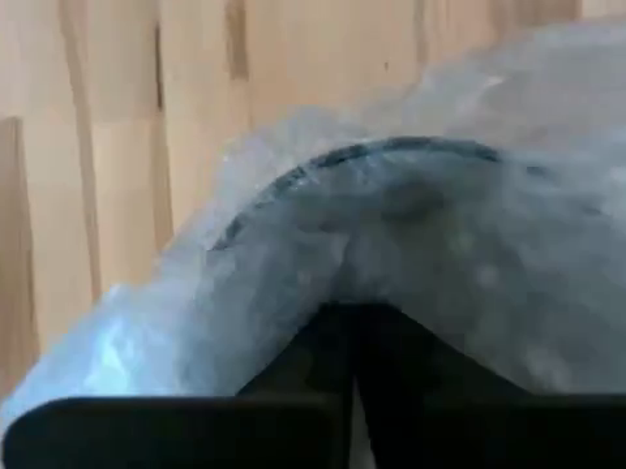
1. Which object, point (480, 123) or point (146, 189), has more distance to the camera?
point (146, 189)
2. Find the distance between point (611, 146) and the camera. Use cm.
16.1
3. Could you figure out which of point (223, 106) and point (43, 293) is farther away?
point (43, 293)
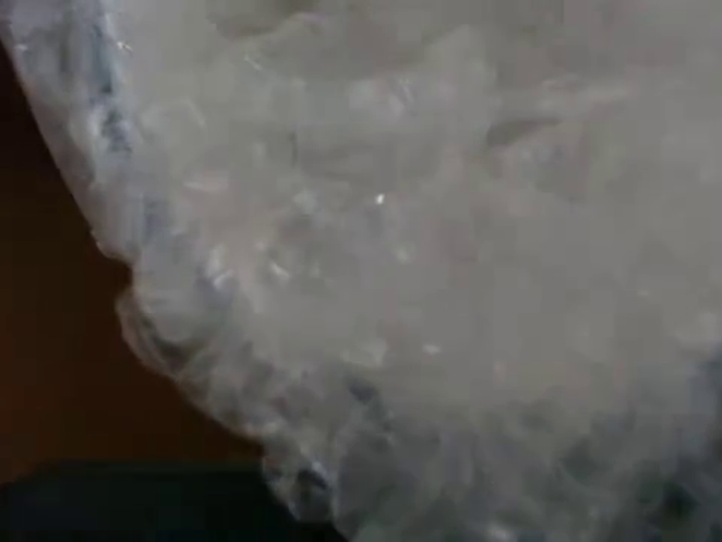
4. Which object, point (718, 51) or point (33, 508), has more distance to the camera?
point (718, 51)
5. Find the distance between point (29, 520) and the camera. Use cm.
3.7
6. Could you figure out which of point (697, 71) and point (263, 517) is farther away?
point (697, 71)
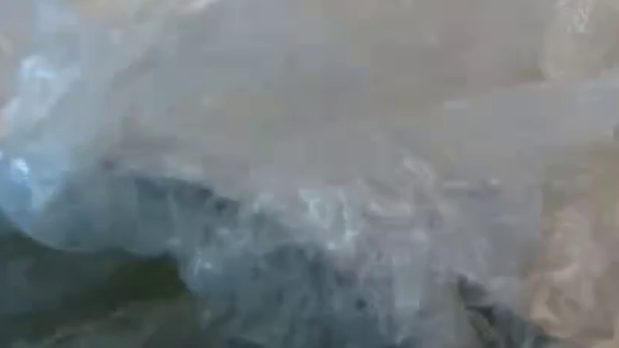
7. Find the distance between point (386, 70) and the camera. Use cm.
16.2
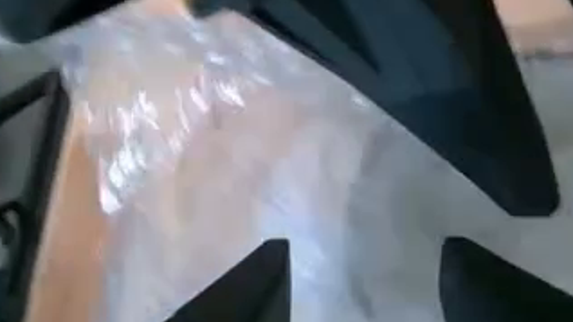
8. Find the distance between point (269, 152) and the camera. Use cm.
27.3
